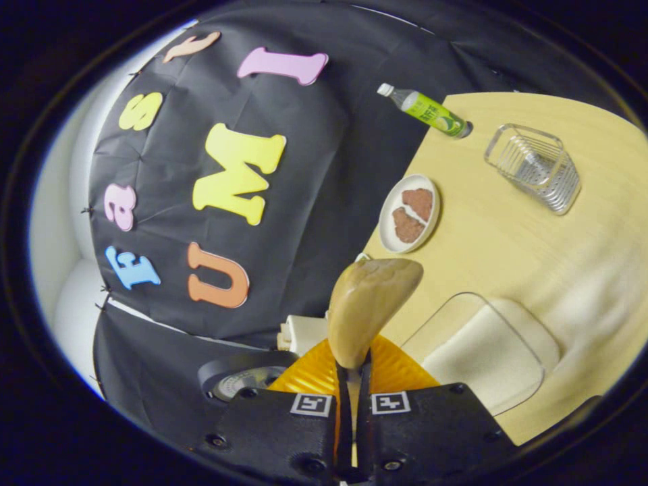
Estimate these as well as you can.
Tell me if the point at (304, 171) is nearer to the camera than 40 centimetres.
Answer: no
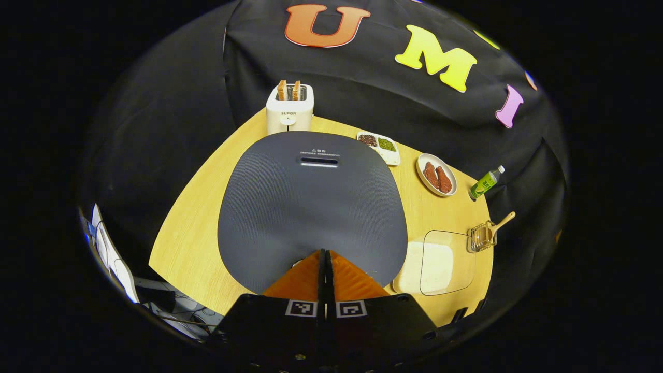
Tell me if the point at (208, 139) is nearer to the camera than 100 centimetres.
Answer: yes
